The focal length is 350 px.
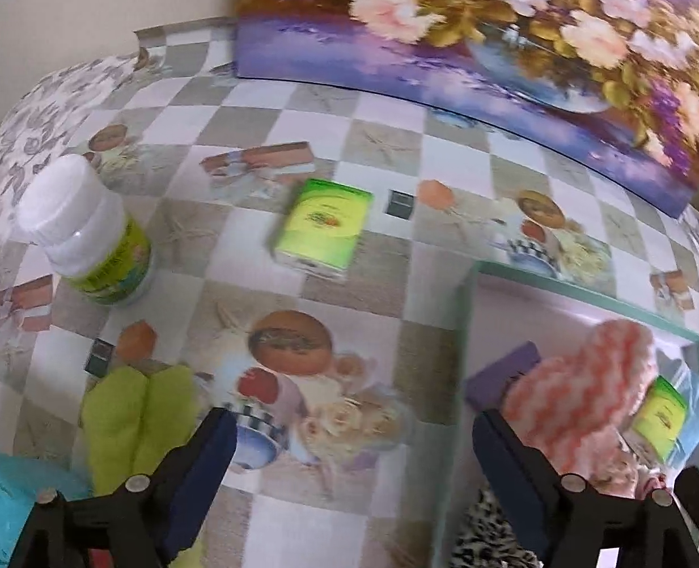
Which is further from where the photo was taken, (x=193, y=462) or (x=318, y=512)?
(x=318, y=512)

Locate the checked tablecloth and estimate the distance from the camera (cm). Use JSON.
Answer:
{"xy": [263, 532], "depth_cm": 15.9}

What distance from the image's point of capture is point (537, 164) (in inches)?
12.26

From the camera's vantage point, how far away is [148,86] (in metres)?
0.329

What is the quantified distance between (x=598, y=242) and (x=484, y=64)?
0.683 feet

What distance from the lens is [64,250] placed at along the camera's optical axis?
137 mm

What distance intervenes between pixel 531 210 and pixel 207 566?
370mm

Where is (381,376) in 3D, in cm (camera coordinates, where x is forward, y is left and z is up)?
(20.7, -1.9, -5.7)

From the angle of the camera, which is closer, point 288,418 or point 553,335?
point 288,418

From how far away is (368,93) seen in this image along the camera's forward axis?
13.00 inches

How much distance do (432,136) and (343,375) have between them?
0.780 ft

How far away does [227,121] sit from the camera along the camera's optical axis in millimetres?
297

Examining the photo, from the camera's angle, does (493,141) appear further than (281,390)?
Yes

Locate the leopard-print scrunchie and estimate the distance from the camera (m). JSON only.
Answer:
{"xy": [490, 560], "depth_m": 0.130}

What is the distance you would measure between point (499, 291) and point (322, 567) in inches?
8.54

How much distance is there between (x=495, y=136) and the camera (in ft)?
1.054

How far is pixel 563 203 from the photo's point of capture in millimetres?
291

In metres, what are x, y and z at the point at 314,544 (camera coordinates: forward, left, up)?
(0.159, 0.021, -0.149)

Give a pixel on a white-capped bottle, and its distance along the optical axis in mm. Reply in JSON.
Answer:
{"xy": [88, 242], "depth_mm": 148}

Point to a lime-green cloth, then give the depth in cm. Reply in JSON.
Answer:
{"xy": [133, 418], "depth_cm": 17.0}

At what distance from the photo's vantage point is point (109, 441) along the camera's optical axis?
153mm
